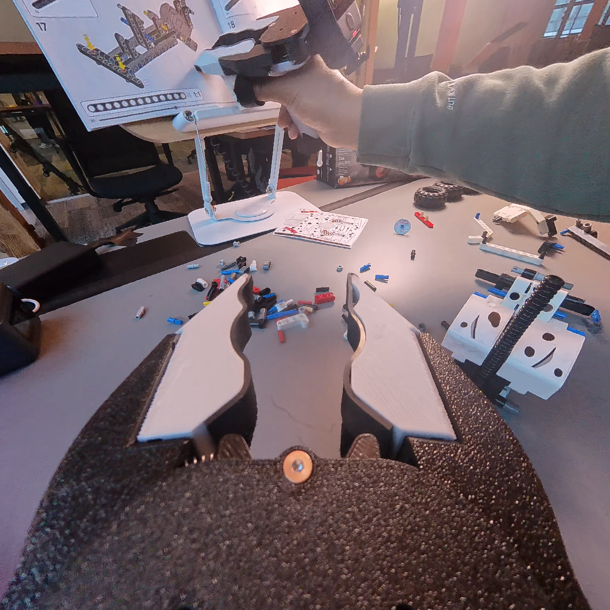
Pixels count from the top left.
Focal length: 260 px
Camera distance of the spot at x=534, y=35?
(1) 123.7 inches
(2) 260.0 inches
1
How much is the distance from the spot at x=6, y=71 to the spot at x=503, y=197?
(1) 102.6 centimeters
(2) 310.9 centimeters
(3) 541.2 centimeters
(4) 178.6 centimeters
4
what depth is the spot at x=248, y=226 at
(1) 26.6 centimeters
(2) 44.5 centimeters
2
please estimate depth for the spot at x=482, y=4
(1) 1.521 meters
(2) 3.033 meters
2
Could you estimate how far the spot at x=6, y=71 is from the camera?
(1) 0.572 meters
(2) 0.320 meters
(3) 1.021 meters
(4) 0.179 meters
3
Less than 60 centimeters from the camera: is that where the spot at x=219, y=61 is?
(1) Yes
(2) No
1
